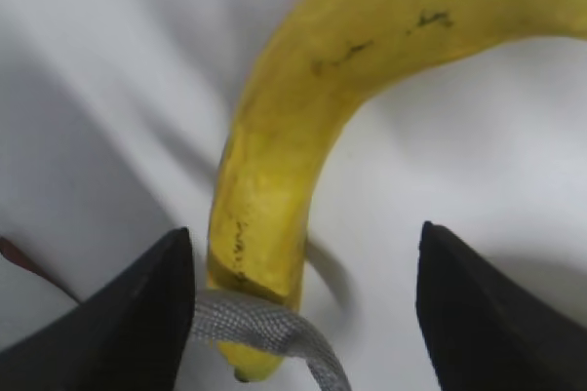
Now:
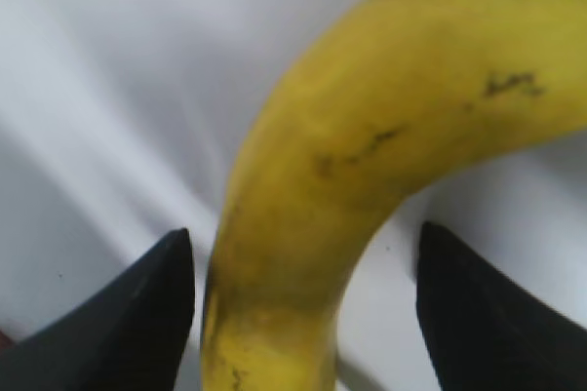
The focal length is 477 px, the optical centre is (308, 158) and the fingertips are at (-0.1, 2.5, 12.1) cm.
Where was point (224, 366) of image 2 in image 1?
[231, 219]
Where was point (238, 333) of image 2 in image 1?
[244, 193]
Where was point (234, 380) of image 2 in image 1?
[237, 231]
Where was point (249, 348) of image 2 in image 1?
[250, 204]
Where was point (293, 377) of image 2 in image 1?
[280, 227]
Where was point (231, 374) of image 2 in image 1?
[235, 226]
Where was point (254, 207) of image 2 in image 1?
[264, 99]
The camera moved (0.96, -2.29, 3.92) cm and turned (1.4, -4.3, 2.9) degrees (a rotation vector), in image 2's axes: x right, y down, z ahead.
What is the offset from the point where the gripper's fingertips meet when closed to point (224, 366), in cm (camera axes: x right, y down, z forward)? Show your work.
In image 1: (231, 219)
Lens distortion: small
Without the rotation = (231, 219) rotated by (-1.4, 4.3, -2.9) degrees = (271, 233)
Shift in y = 233 - 366 = -133 px
Pixels from centre = 233 - 158 = 75 px
Depth = (focal length · move down - pixels from centre · move ahead) / shift = (477 · (-2.29) - 75 · 3.92) / (-133) = (-1092.33 - 294) / (-133) = -1386.33 / (-133) = 10.4 cm
Right of the camera = (x - centre x) · depth / focal length = (224 - 308) · 10.4 / 477 = -1.8 cm
Down from the camera = (y - centre y) · depth / focal length = (366 - 158) · 10.4 / 477 = 4.5 cm
From the fingertips = (right, down, depth) - fingertips = (-1.8, 4.5, 10.4) - (-0.1, 2.5, 12.1) = (-1.7, 2.0, -1.7) cm
Is that point where the fingertips would close? maybe
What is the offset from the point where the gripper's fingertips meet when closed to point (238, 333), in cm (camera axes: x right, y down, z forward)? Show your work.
In image 1: (244, 193)
Lens distortion: small
Without the rotation = (244, 193) rotated by (-1.4, 4.3, -2.9) degrees = (282, 207)
Shift in y = 207 - 333 = -126 px
Pixels from centre = 207 - 158 = 49 px
Depth = (focal length · move down - pixels from centre · move ahead) / shift = (477 · (-2.29) - 49 · 3.92) / (-126) = (-1092.33 - 192.08) / (-126) = -1284.41 / (-126) = 10.2 cm
Right of the camera = (x - centre x) · depth / focal length = (238 - 308) · 10.2 / 477 = -1.5 cm
Down from the camera = (y - centre y) · depth / focal length = (333 - 158) · 10.2 / 477 = 3.7 cm
From the fingertips = (right, down, depth) - fingertips = (-1.5, 3.7, 10.2) - (-0.1, 2.5, 12.1) = (-1.4, 1.2, -1.9) cm
Is that point where the fingertips would close? yes
